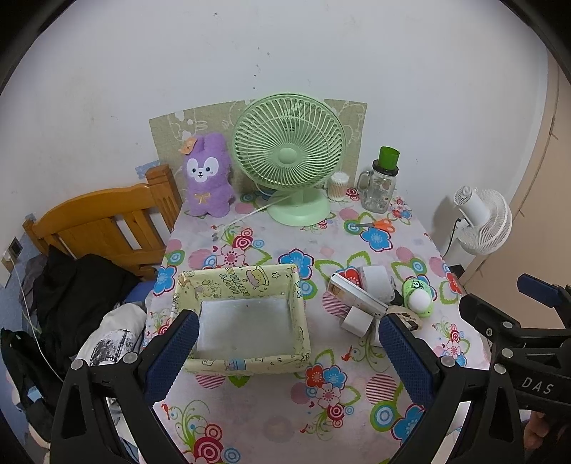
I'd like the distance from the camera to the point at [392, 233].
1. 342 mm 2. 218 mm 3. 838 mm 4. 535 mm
4.

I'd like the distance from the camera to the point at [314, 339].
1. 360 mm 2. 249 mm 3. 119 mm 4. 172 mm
1.

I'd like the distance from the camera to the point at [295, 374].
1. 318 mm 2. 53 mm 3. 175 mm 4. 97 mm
1.

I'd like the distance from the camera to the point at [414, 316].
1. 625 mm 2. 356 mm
2.

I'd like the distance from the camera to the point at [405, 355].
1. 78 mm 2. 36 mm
1.

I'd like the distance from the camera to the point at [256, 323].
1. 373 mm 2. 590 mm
1.

